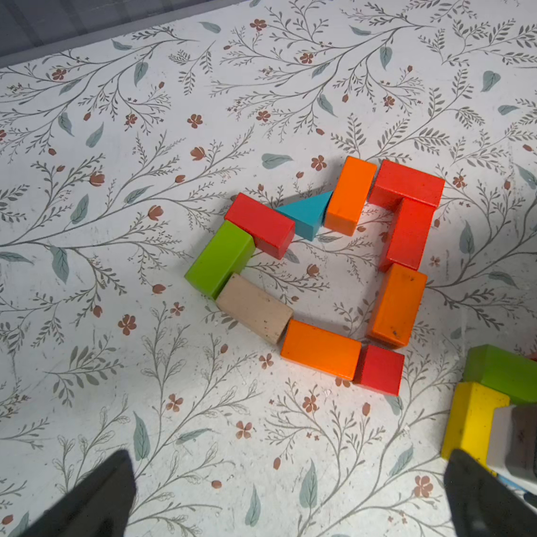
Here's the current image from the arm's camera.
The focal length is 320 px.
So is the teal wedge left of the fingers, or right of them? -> Right.
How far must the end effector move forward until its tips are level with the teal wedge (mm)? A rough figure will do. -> 215 millimetres.
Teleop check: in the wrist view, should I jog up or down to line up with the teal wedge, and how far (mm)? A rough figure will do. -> Up: 9 millimetres.
